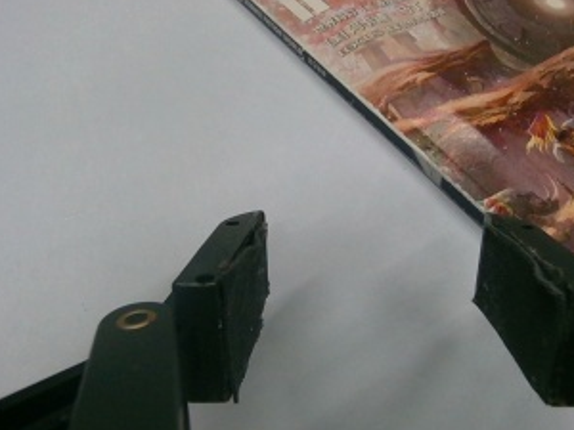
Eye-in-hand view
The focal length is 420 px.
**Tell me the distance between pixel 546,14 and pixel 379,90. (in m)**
0.100

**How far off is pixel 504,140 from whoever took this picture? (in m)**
0.137

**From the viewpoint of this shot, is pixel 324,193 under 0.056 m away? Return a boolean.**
False

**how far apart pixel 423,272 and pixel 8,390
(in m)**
0.109

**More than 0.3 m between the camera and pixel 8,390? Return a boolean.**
False

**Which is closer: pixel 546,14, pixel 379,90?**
pixel 379,90

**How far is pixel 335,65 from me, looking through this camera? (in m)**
0.163

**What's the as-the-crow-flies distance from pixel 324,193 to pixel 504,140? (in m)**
0.066

